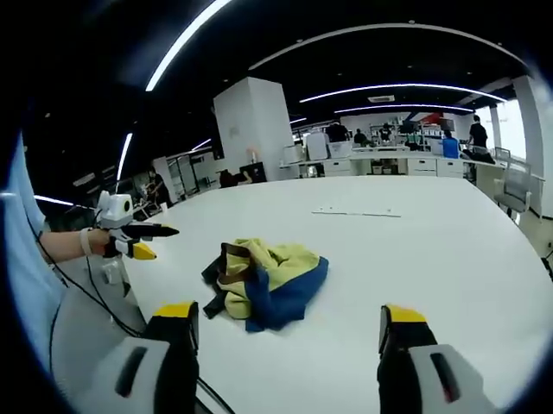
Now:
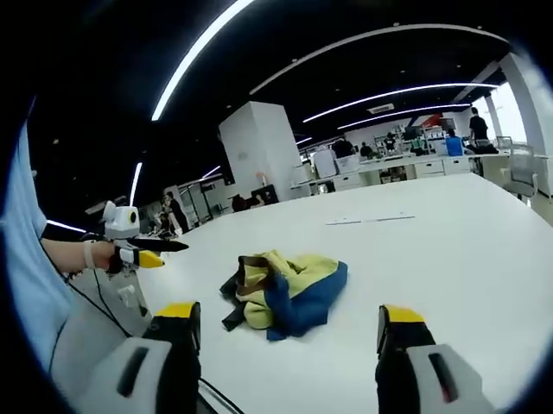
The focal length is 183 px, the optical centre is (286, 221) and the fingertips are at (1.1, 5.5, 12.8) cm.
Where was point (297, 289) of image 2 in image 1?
[277, 282]
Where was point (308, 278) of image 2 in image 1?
[289, 271]
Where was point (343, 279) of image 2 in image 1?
[323, 275]
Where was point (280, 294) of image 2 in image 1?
[260, 287]
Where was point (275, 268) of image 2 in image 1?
[256, 261]
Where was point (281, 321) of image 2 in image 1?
[259, 313]
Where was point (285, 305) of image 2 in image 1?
[265, 298]
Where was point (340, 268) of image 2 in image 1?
[321, 264]
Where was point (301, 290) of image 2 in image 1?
[282, 283]
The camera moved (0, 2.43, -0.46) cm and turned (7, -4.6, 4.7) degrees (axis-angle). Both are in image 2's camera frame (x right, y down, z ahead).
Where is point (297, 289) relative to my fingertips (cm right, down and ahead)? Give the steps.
Match in image 1: (277, 282)
Lens distortion: small
Corrected for the turn = (277, 282) rotated by (-7, 4.6, -4.7) degrees = (298, 308)
Parallax in y = 308 - 289 = 19 px
Pixels from centre = 308 - 221 = 87 px
Depth = (focal length × move down - pixels from centre × move ahead) / parallax = (183 × 2.43 - 87 × (-0.46)) / 19 = (444.69 - (-40.02)) / 19 = 484.71 / 19 = 25.5 cm
Right of the camera ≈ 1.6 cm
Down from the camera ≈ 9.9 cm
Offset = (right, down, depth) - fingertips = (1.6, 9.9, 25.5) - (1.1, 5.5, 12.8) = (0.5, 4.4, 12.7) cm
Would the fingertips close on that exact spot? no
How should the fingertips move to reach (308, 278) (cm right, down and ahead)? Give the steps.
Match in image 1: (289, 271)
Lens distortion: small
Corrected for the turn = (289, 271) rotated by (-7, 4.6, -4.7) degrees = (309, 295)
Parallax in y = 295 - 278 = 17 px
Pixels from centre = 295 - 221 = 74 px
Depth = (focal length × move down - pixels from centre × move ahead) / parallax = (183 × 2.43 - 74 × (-0.46)) / 17 = (444.69 - (-34.04)) / 17 = 478.73 / 17 = 28.2 cm
Right of the camera ≈ 3.5 cm
Down from the camera ≈ 9.0 cm
Offset = (right, down, depth) - fingertips = (3.5, 9.0, 28.2) - (1.1, 5.5, 12.8) = (2.4, 3.5, 15.4) cm
Would the fingertips close on that exact spot? no
